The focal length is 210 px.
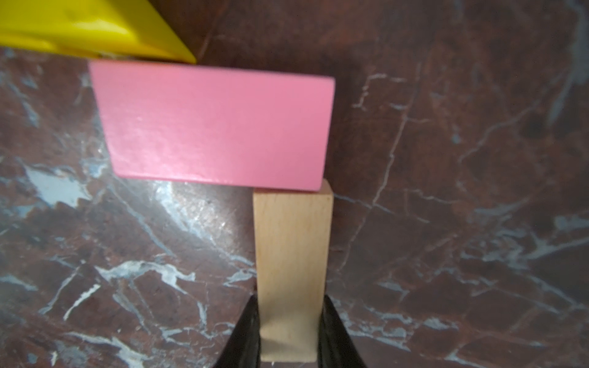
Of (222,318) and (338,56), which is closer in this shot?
(338,56)

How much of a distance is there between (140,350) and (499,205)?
18.0cm

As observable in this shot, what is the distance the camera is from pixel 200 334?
0.346ft

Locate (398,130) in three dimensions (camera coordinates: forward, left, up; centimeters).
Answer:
(7.0, -3.7, 1.7)

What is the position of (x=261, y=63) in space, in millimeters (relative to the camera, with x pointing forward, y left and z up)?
(63, 8, 34)

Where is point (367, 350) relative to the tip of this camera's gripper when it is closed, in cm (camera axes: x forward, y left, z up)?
(1.5, -4.1, -3.2)

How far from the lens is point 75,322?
10.2 cm

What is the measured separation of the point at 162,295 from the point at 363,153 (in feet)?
0.347

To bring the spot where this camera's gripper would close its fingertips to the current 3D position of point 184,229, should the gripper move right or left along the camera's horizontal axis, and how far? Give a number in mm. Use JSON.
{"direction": "left", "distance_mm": 43}

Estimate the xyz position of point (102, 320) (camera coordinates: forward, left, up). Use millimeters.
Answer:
(102, 92, -63)

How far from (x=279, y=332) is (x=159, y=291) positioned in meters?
0.058

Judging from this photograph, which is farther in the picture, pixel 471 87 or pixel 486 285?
pixel 486 285

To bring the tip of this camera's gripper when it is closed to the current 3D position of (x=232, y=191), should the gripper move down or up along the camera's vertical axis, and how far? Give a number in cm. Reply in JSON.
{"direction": "up", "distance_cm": 4.8}

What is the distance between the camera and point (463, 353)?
0.111 metres

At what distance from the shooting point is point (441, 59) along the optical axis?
0.206ft

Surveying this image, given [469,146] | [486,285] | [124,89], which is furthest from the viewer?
[486,285]

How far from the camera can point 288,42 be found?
2.41 inches

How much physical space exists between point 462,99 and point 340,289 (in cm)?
8.3

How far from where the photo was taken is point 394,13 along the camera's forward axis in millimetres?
59

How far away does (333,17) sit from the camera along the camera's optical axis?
0.059m

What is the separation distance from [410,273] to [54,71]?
147 millimetres

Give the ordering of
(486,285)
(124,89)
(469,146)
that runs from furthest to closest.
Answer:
(486,285) > (469,146) > (124,89)

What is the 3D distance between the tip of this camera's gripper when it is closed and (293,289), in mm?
24

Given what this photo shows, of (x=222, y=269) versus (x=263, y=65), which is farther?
(x=222, y=269)

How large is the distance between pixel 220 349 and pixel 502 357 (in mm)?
153

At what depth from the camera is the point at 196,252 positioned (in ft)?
0.287

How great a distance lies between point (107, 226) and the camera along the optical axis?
83 millimetres
